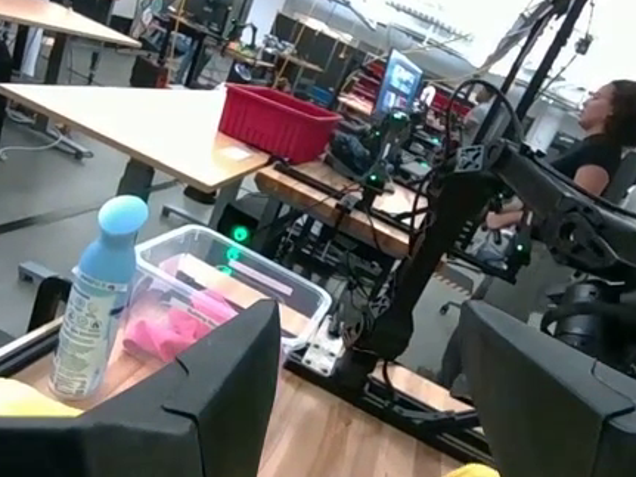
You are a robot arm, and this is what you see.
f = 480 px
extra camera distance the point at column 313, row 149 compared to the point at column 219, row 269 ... 1.48 m.
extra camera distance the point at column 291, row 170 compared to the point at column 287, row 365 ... 1.19 m.
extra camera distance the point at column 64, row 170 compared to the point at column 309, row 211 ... 1.42 m.
